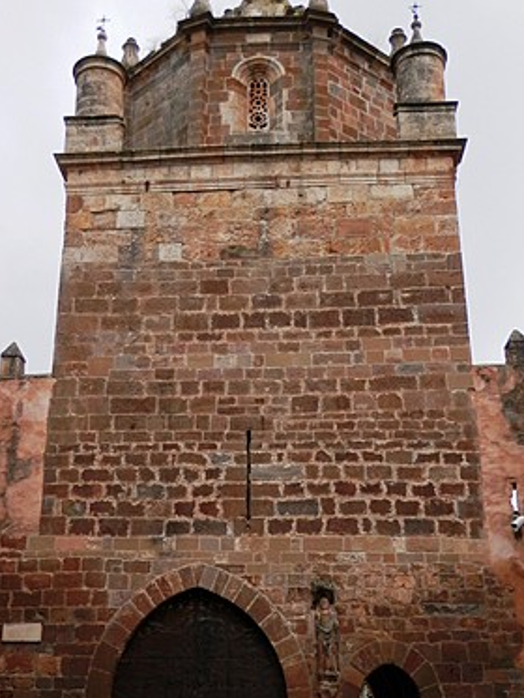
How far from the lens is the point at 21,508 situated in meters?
9.91

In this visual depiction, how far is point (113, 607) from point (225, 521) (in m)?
1.51

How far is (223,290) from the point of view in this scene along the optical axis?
35.4 feet

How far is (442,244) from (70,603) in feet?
19.7

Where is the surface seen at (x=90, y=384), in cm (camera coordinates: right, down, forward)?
(-201, 42, 1039)

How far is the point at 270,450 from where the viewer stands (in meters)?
10.0

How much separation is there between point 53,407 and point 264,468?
2.57m

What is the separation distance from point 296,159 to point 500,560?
539 centimetres

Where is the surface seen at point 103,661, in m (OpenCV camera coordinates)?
(-1.65, 3.26, 9.18)

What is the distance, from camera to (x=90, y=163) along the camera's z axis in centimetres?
1139

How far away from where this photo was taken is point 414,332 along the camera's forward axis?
1053 centimetres

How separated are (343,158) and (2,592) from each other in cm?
657

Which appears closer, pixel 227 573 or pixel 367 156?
pixel 227 573

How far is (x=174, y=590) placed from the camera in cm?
941

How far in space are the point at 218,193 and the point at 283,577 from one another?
4.78 m

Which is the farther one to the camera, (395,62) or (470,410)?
(395,62)

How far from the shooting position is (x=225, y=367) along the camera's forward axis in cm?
1042

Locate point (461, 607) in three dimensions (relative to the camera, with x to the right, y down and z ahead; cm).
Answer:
(209, 272, 942)

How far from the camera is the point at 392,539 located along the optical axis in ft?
31.7

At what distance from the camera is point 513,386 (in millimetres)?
10372
